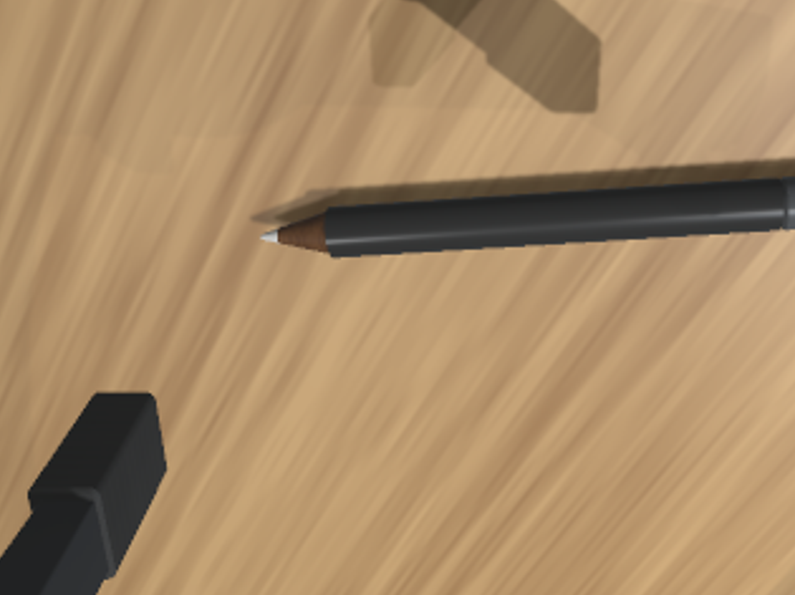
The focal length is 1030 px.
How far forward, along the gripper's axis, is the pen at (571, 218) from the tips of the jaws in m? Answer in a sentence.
Along where the gripper points, the separation between its tips and the pen at (571, 218) is 0.071 metres.
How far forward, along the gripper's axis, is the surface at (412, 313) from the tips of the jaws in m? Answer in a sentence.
Along where the gripper points, the separation between its tips and the surface at (412, 313) is 0.084 metres.
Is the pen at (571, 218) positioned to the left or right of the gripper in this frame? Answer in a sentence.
The lateral correction needed for the pen at (571, 218) is to the right.
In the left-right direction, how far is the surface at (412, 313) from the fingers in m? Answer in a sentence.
Seen from the wrist camera, the surface at (412, 313) is offset from the fingertips by 0.021 metres left.
